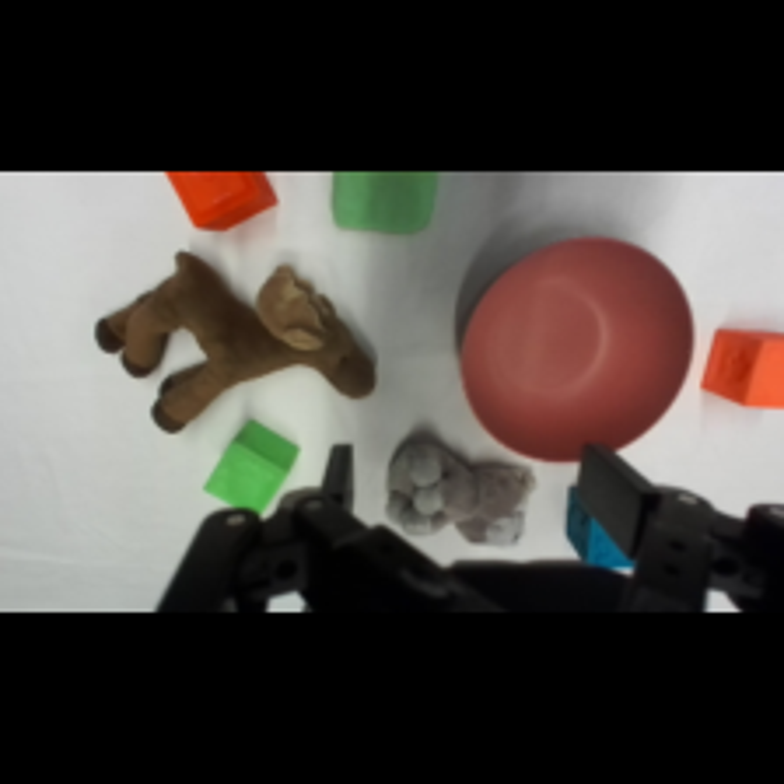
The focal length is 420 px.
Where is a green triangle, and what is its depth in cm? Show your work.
Pixel: (386, 201)
Opposite edges: (334, 203), (432, 203)
Size in the image = 432 − 334 = 98 px
Physical size ≈ 7.5 cm
Depth = focal length × physical size ÷ size in the image = 420 × 7.5 ÷ 98 = 32.1 cm
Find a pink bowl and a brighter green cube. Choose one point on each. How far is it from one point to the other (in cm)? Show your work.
Pink bowl: pixel (579, 348), depth ≈ 38.0 cm
Brighter green cube: pixel (250, 463), depth ≈ 37.2 cm
Gap across the image ≈ 31.0 cm
Depth gap = 38.0 − 37.2 = 0.8 cm
Distance = √(gap across the image² + depth gap²) = √(31.0² + 0.8²) = 31.0 cm
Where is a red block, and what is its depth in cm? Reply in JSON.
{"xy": [222, 194], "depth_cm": 30.3}
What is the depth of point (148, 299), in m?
0.33
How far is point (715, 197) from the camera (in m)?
0.35
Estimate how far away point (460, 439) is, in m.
0.41
